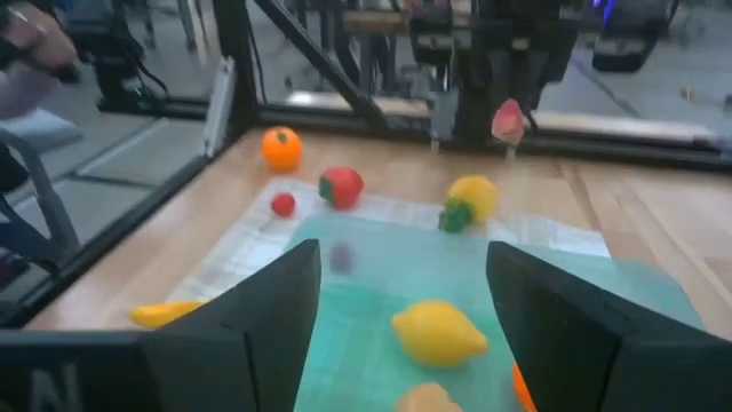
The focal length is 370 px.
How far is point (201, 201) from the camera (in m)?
0.426
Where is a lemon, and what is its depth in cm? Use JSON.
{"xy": [440, 338], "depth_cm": 23.4}
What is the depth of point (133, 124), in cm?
267.9
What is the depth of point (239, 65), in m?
0.550
